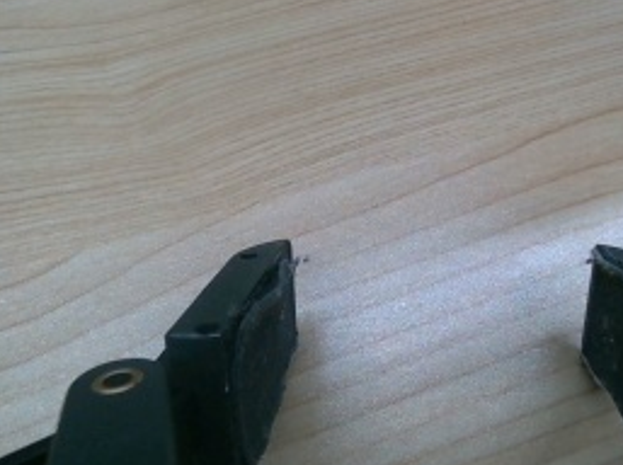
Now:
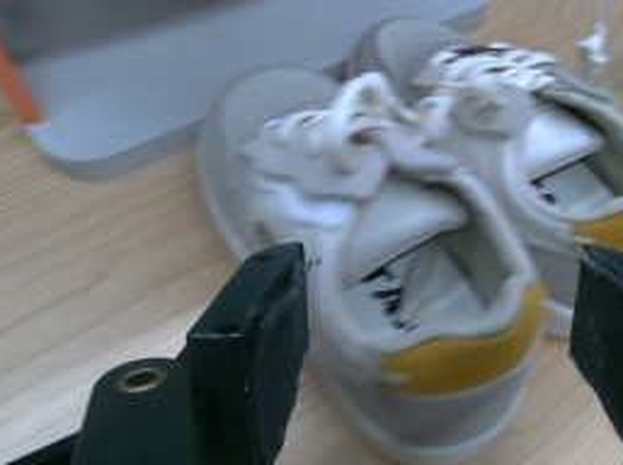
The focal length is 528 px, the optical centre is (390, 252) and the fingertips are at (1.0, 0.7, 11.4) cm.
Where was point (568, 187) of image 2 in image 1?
out of view
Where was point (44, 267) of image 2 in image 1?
[585, 72]
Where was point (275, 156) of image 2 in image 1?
out of view
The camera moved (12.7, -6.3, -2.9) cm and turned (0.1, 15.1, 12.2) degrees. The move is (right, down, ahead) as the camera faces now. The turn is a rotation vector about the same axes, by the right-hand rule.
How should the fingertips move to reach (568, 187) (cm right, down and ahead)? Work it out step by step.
Same point in image 1: out of view, so can't triangulate
Depth by eye ≈ 18.6 cm
Right of the camera = (x - centre x) × depth / focal length = (568 - 390) × 18.6 / 528 = 6.3 cm
Down from the camera = (y - centre y) × depth / focal length = (187 - 252) × 18.6 / 528 = -2.3 cm
From the fingertips = (right, down, depth) - fingertips = (6.3, -2.3, 18.6) - (1.0, 0.7, 11.4) = (5.3, -3.0, 7.2) cm
If I closed now, would that point be between the fingertips? no
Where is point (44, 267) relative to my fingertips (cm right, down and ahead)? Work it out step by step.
Same point in image 1: (585, 72)
Lens distortion: small
Without the rotation = (585, 72) rotated by (-0.1, -15.1, -12.2) degrees = (399, 61)
Shift in x = 399 - 44 = 355 px
Pixels from centre = 399 - 390 = 9 px
Depth = (focal length × move right - pixels from centre × move ahead) / shift = (528 × 12.7 - 9 × (-2.9)) / 355 = (6705.6 - (-26.1)) / 355 = 6731.7 / 355 = 19.0 cm
Right of the camera ≈ -12.6 cm
Down from the camera ≈ 0.6 cm
From the fingertips = (right, down, depth) - fingertips = (-12.6, 0.6, 19.0) - (1.0, 0.7, 11.4) = (-13.6, -0.1, 7.6) cm
If I closed now, would that point be between the fingertips? no
